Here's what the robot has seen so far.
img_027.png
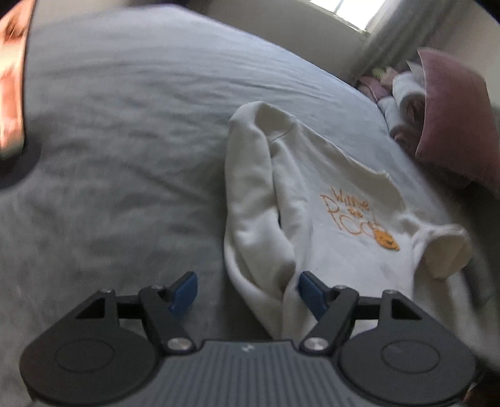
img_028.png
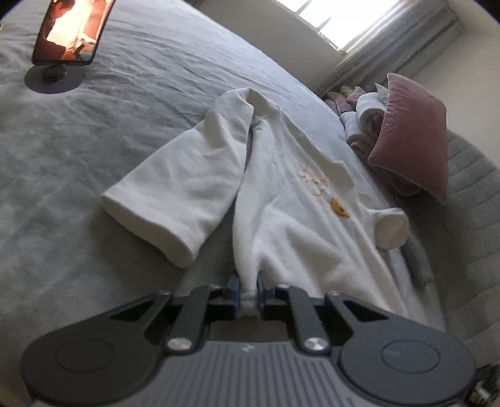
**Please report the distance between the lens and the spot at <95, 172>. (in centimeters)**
14.5 cm

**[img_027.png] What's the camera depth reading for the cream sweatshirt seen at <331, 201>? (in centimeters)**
28.0 cm

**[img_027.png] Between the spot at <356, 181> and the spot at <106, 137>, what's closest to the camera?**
the spot at <106, 137>

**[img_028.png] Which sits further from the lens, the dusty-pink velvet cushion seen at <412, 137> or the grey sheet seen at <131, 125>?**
the dusty-pink velvet cushion

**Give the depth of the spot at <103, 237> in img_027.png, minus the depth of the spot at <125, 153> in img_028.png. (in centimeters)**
-2.6 cm

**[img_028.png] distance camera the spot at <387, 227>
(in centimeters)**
44.1 cm

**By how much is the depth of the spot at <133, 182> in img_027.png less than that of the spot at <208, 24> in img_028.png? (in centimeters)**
66.4 cm

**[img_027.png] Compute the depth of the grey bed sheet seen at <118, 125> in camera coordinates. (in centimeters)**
21.8 cm

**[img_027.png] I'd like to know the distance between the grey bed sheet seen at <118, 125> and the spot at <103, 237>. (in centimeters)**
14.4 cm

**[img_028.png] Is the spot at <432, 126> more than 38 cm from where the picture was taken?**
yes

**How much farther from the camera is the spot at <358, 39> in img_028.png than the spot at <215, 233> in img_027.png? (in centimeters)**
151.0 cm

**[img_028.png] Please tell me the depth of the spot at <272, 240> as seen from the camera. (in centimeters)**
19.6 cm

